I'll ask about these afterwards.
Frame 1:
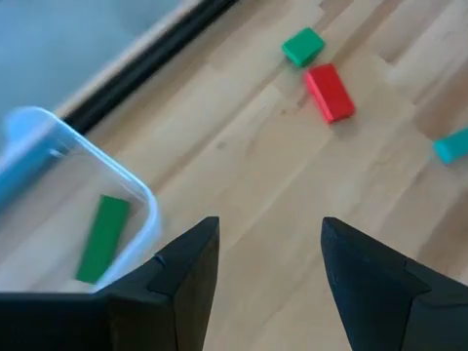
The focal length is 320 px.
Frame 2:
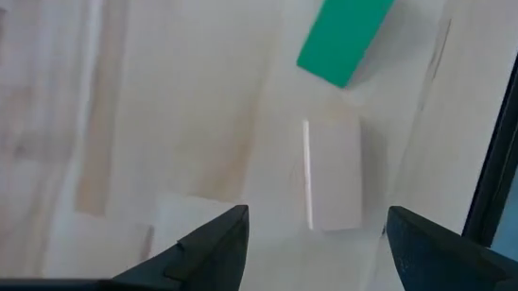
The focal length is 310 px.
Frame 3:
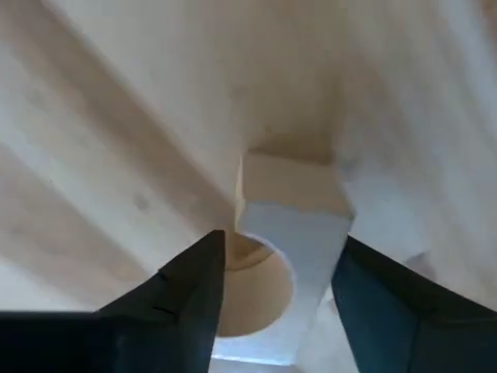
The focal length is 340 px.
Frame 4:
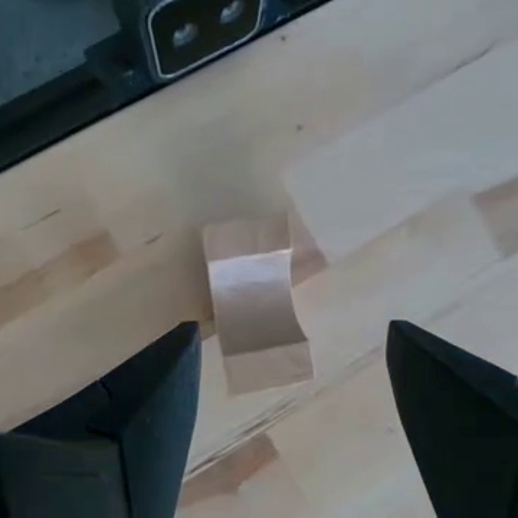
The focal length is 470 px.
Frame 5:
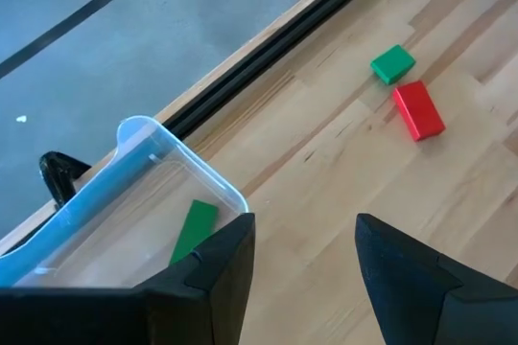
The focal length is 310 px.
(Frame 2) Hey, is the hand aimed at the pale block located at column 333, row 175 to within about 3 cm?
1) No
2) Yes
2
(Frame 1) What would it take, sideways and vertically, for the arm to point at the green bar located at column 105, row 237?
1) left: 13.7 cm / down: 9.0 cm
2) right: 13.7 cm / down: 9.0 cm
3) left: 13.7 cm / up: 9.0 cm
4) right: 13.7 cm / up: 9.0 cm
1
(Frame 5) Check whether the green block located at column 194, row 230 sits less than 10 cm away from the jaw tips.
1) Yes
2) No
2
